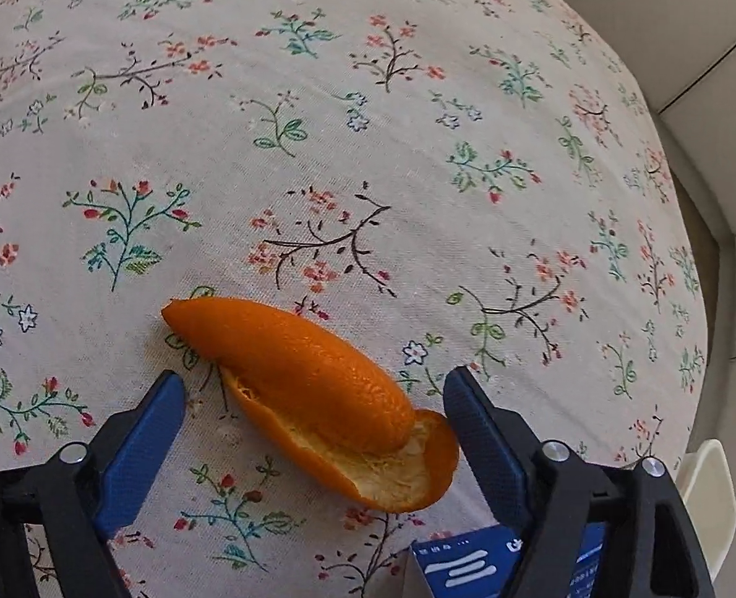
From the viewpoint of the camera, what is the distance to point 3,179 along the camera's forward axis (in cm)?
10.3

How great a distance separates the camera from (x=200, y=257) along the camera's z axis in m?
0.123

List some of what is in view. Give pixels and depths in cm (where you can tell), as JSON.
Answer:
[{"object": "orange peel", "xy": [316, 399], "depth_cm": 10.4}, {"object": "floral tablecloth", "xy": [323, 114], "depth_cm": 15.0}, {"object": "blue carton", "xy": [483, 584]}]

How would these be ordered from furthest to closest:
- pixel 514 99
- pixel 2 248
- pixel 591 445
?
pixel 514 99 > pixel 591 445 > pixel 2 248

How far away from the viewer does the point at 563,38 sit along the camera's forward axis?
0.223 metres

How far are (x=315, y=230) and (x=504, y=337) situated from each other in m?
0.086

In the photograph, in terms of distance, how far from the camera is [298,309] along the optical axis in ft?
0.421

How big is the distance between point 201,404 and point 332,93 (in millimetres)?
139

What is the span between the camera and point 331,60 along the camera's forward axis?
0.159 m

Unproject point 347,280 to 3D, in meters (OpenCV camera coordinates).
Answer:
(-0.007, -0.007, 0.136)

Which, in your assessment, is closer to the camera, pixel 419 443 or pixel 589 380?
pixel 419 443

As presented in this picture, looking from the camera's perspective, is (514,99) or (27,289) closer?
(27,289)

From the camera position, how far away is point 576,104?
205 mm

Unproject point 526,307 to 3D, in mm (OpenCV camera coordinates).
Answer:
(68, 4, 155)

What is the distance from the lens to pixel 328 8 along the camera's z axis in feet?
0.547

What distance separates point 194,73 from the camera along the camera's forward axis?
0.138 meters

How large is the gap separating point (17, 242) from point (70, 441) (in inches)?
3.20

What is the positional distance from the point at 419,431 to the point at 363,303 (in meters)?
0.049
